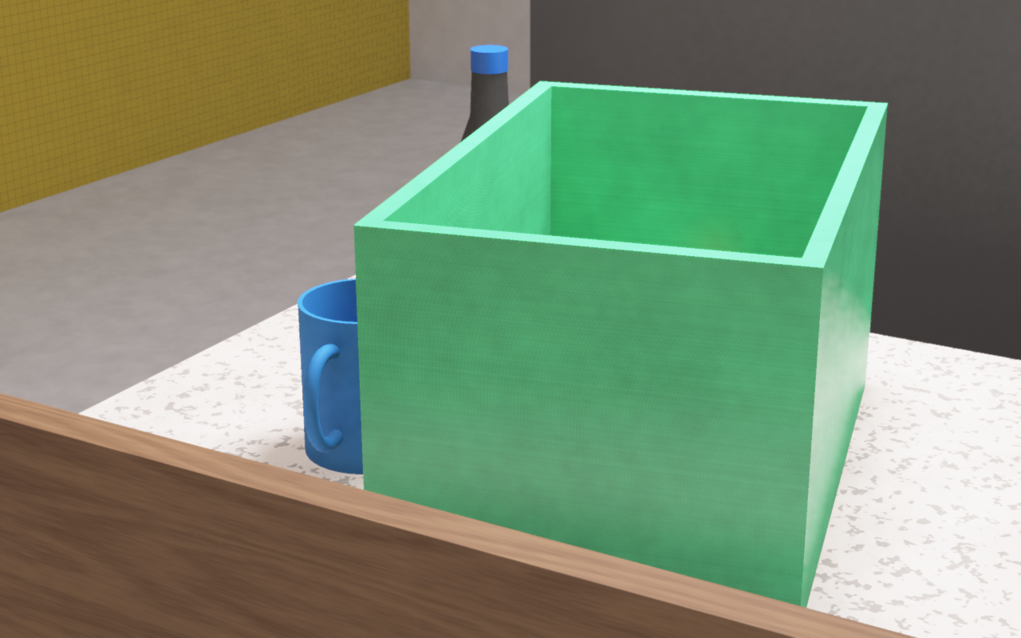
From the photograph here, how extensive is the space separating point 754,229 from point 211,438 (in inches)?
16.84

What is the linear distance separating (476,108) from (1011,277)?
0.569 meters

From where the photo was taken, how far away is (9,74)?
3963 mm

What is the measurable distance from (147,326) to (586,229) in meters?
2.152

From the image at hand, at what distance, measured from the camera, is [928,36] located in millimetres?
1545

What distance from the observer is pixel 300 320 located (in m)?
1.128

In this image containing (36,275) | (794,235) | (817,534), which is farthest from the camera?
(36,275)

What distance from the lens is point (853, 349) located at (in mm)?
1126

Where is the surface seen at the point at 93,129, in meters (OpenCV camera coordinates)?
(-1.055, -0.480, 4.230)

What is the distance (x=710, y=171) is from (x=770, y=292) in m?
0.382

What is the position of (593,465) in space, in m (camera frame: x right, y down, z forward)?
(0.047, 0.082, 0.940)

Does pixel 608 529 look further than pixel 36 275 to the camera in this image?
No

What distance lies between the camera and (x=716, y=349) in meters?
0.894

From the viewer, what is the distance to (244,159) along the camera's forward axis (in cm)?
446.9

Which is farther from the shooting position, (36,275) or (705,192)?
(36,275)

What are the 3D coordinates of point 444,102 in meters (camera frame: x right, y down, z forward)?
(-0.200, -0.658, 5.074)

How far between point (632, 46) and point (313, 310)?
2.154ft

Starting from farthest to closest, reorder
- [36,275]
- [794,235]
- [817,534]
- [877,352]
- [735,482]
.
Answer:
[36,275]
[877,352]
[794,235]
[817,534]
[735,482]

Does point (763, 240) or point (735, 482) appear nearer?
point (735, 482)

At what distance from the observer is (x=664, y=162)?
4.109ft

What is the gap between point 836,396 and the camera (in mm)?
1024

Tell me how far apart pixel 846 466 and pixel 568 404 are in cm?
29.7

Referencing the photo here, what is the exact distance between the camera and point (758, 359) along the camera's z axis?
88.9 cm
